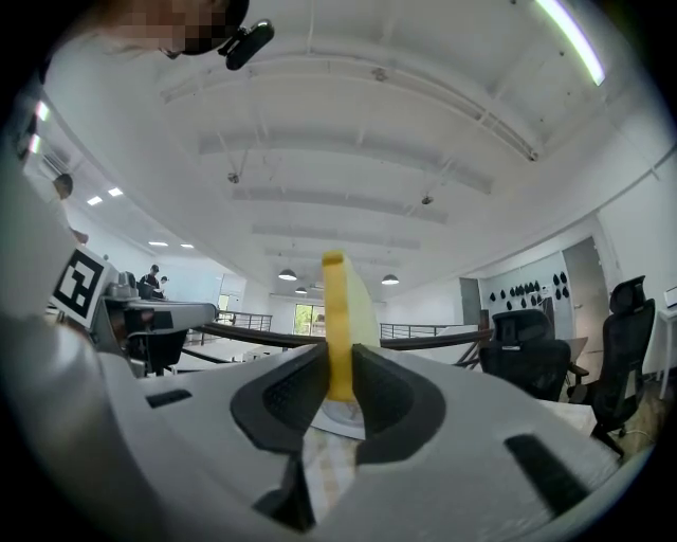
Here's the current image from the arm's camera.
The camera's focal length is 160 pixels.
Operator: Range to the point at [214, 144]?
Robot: The point at [214, 144] sits about 1941mm away.
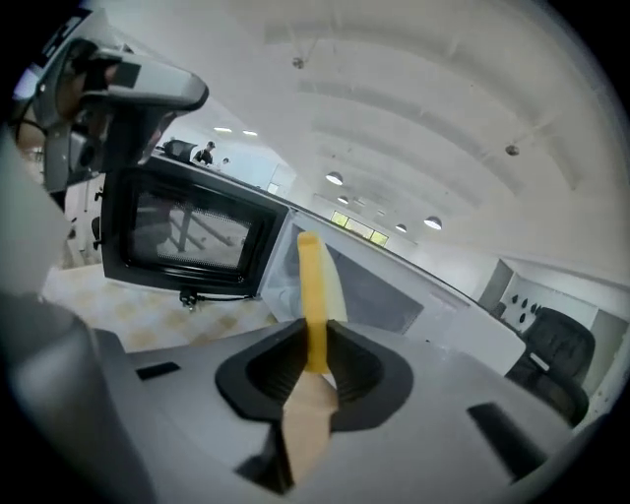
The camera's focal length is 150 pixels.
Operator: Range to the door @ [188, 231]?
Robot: The door @ [188, 231] sits about 229mm away.
